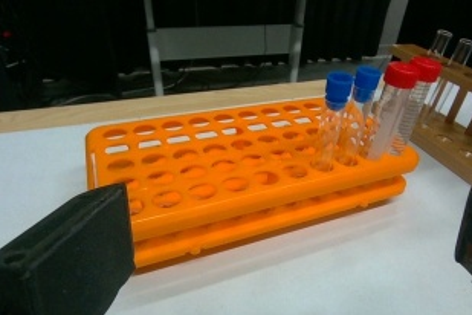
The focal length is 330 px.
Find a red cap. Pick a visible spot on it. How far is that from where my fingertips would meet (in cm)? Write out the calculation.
Where the fingertips would meet: pixel (290, 206), depth: about 11.4 cm
Red cap: pixel (400, 74), depth: about 20.8 cm
Ahead = object depth - fingertip depth = 20.8 - 11.4 = 9.4 cm
Right of the fingertips: about 7.7 cm
Down from the fingertips: about -7.7 cm
Distance = sqrt(ahead^2 + right^2 + down^2) = sqrt(9.4^2 + 7.7^2 + (-7.7)^2) = 14.4 cm
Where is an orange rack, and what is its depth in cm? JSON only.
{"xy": [225, 185], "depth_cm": 22.1}
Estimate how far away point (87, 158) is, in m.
0.23
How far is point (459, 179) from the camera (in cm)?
32.8
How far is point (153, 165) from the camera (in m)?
0.23
